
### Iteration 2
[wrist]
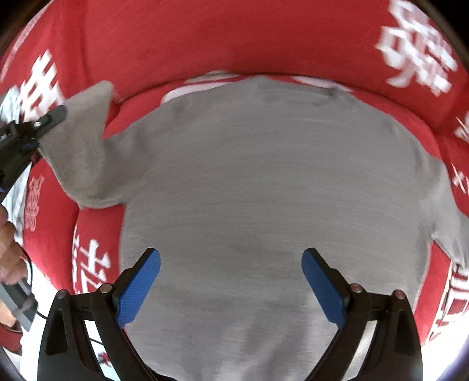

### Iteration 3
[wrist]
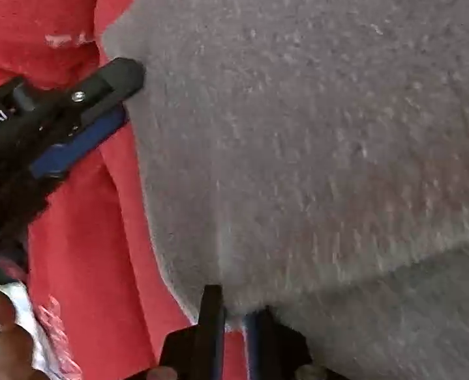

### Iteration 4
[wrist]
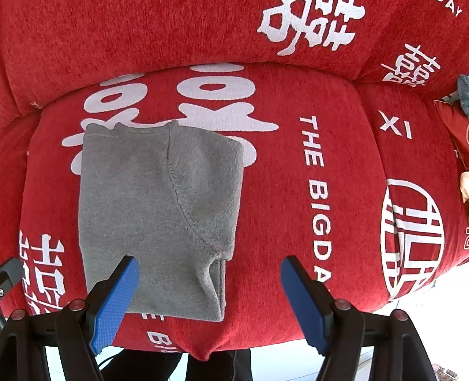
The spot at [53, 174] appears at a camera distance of 33.4 cm.
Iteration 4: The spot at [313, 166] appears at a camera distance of 36.8 cm.
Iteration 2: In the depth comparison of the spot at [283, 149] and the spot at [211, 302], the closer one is the spot at [211, 302].
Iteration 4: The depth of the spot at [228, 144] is 31.1 cm.
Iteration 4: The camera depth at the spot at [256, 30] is 30.3 cm.
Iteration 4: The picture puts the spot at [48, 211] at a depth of 31.6 cm.
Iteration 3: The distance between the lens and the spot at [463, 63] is 7.5 cm.
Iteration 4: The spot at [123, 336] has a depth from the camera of 30.2 cm.
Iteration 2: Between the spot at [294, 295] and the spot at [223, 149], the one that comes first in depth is the spot at [294, 295].
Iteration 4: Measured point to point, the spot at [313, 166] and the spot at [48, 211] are 48.9 cm apart.
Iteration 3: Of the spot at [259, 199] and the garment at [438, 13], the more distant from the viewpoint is the spot at [259, 199].
